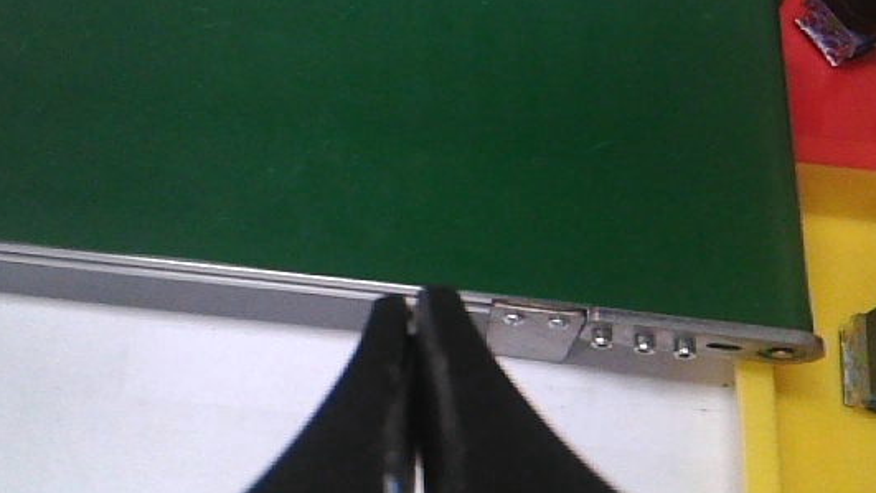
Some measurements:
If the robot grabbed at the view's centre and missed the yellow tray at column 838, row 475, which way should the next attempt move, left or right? right
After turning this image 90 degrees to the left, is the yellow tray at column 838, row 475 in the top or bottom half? top
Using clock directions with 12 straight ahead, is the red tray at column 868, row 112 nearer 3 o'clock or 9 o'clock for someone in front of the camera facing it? 9 o'clock
